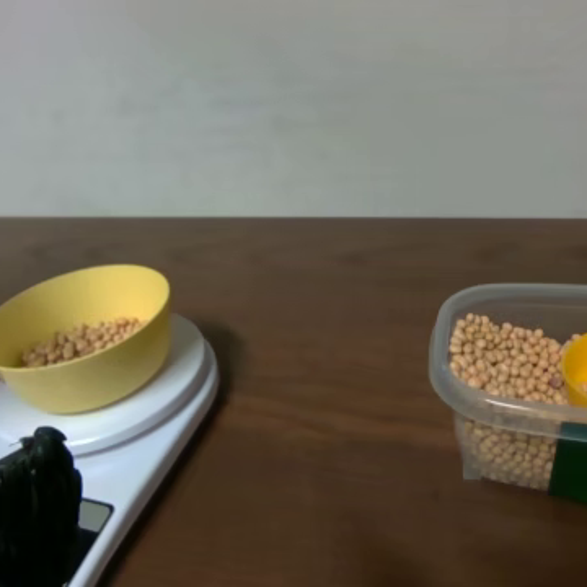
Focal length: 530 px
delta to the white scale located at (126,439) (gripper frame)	left by 120 mm / down by 137 mm / forward by 172 mm
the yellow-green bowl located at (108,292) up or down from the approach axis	down
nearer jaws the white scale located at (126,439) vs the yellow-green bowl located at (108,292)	the white scale
